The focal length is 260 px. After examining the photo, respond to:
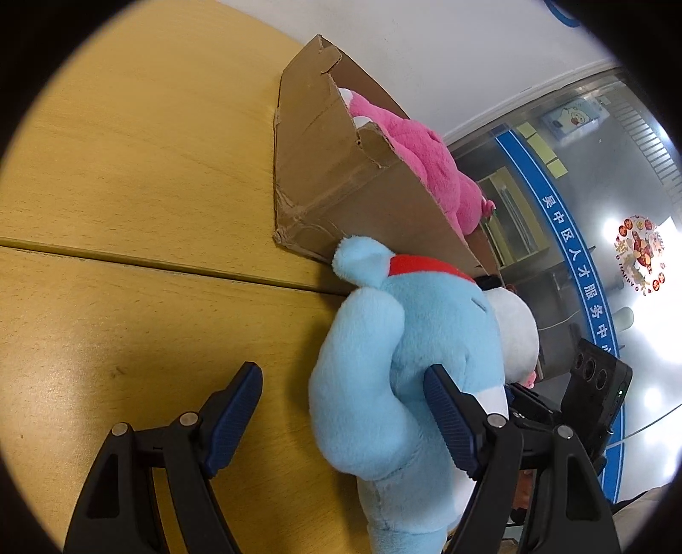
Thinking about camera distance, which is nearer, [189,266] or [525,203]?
[189,266]

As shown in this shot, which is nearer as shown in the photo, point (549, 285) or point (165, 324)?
point (165, 324)

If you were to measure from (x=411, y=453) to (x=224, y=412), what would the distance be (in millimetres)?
79

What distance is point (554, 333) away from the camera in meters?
0.72

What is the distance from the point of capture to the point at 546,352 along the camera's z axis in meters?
0.74

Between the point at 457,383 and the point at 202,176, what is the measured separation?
0.578 feet

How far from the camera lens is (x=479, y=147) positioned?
0.93 metres

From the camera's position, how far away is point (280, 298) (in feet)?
0.47

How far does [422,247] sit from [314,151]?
3.73 inches

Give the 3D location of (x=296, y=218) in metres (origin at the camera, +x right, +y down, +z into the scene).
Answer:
(-0.024, -0.041, 0.137)

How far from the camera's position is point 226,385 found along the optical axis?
10.1cm

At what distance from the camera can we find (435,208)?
0.14 meters

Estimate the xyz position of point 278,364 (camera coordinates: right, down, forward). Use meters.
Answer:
(-0.031, 0.035, 0.126)

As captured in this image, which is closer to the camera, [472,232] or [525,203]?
[472,232]

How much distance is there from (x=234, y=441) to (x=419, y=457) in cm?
7.7

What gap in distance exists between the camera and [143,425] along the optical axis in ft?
0.22

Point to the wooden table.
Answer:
(128, 171)

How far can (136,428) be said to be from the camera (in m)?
0.07
